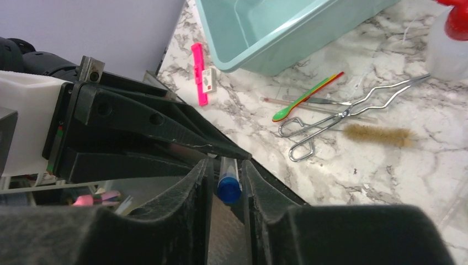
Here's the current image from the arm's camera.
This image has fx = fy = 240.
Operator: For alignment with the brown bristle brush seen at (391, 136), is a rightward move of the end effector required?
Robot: yes
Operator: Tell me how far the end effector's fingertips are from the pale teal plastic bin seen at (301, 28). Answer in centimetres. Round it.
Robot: roughly 25 centimetres
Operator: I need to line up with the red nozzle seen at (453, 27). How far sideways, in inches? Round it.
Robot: From here, 8 inches to the right.
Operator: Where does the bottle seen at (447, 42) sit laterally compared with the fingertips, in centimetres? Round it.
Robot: 22 centimetres to the right.
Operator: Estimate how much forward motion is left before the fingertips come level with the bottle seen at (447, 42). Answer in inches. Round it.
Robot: 5 inches more.
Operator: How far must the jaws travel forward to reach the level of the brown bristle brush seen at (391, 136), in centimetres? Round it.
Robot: That'd be 14 centimetres.
